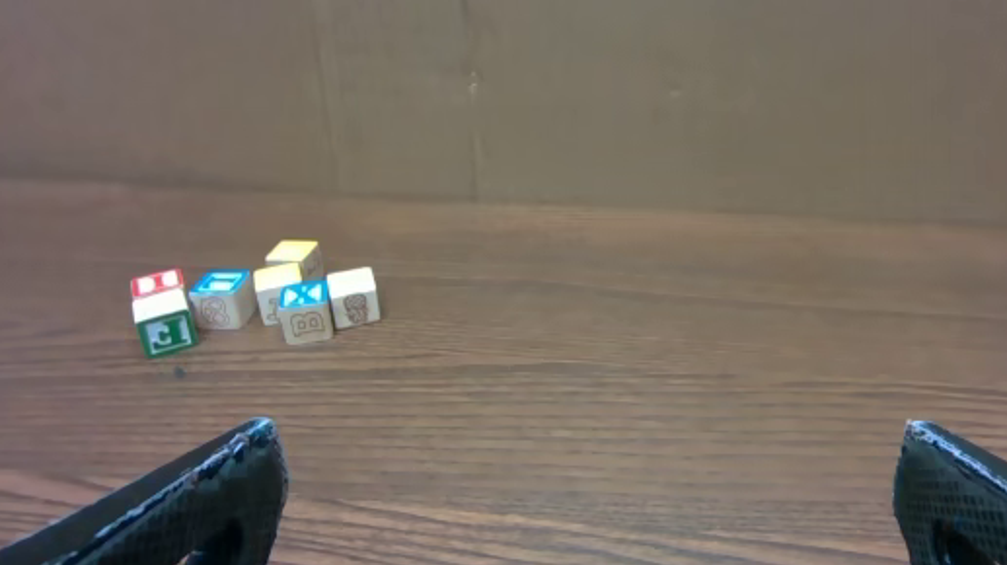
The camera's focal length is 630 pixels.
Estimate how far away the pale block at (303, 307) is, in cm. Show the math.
Actual size ~ 4.0 cm
Opposite edges: (299, 283), (309, 340)
Size in pixels = sqrt((309 - 299)**2 + (340 - 283)**2) = 58 px
Depth = focal length * actual size / size in pixels = 630 * 4.0 / 58 = 43.4 cm
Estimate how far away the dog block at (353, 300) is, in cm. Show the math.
Actual size ~ 3.7 cm
Opposite edges: (348, 272), (358, 323)
Size in pixels = sqrt((358 - 348)**2 + (323 - 272)**2) = 52 px
Depth = focal length * actual size / size in pixels = 630 * 3.7 / 52 = 44.8 cm
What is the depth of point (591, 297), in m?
0.485
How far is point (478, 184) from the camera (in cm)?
64.3
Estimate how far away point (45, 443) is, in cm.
34.3
